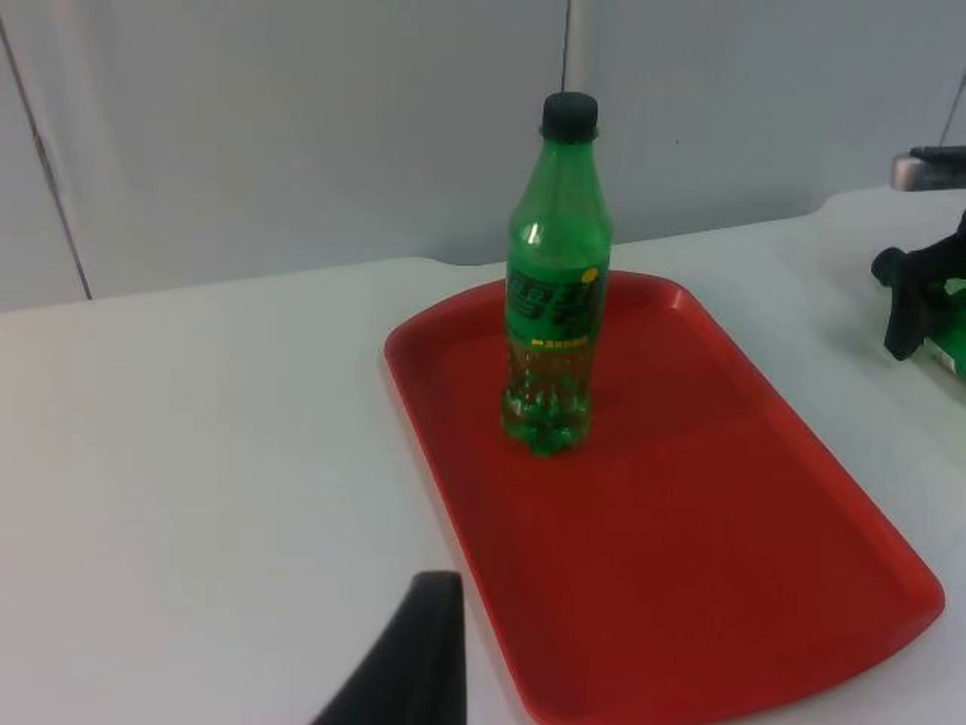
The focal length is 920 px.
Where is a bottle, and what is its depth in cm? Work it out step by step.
Position in the image: (559, 257)
Edge pixels: (508, 270), (606, 275)
Size in pixels = √((606 − 508)² + (275 − 270)²) = 98 px
Physical size ≈ 5.7 cm
Distance from the camera = focal length × physical size ÷ size in pixels = 920 × 5.7 ÷ 98 = 53.5 cm
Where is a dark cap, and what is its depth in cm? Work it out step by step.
Position in the image: (568, 112)
Edge pixels: (542, 117), (596, 117)
Size in pixels = 596 − 542 = 54 px
Physical size ≈ 2.8 cm
Distance from the camera = focal length × physical size ÷ size in pixels = 920 × 2.8 ÷ 54 = 47.7 cm
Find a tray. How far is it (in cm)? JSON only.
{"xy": [692, 567], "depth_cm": 55.4}
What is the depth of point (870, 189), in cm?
91.2
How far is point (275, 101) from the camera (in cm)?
68.4
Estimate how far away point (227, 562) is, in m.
0.552
